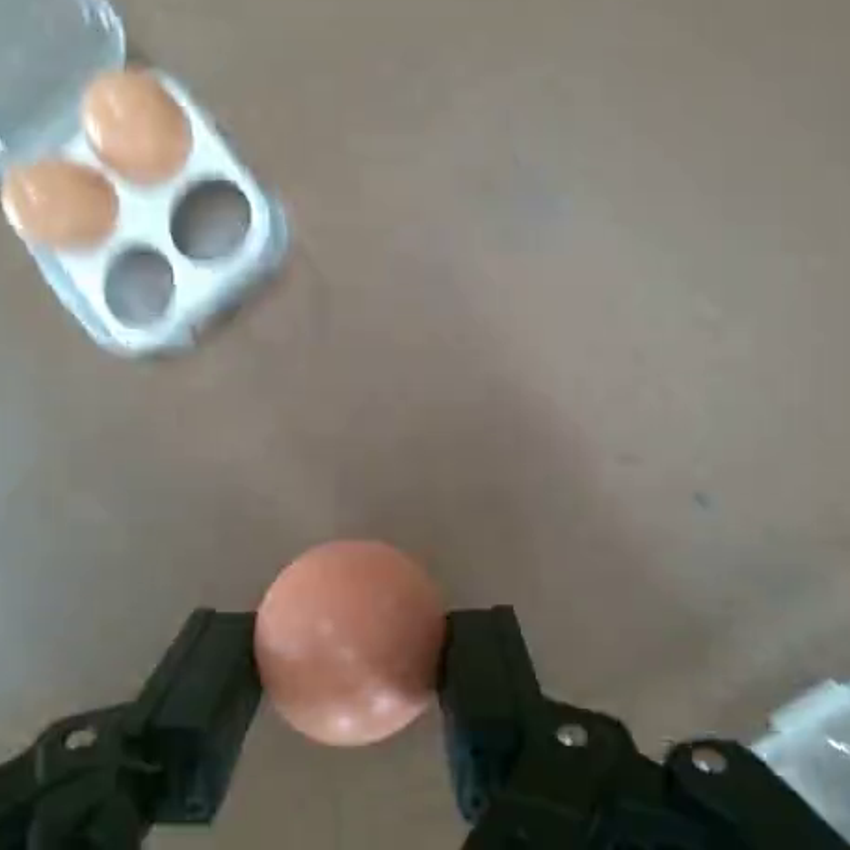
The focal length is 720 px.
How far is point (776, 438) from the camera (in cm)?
31.0
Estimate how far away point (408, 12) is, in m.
0.326
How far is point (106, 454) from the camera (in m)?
0.371
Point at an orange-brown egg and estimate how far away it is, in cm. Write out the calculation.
Position in the image: (62, 203)
Endpoints: (60, 160), (60, 248)
Size in pixels = 248 − 160 = 88 px
Physical size ≈ 3.9 cm
Distance from the camera = focal length × physical size / size in pixels = 720 × 3.9 / 88 = 31.9 cm
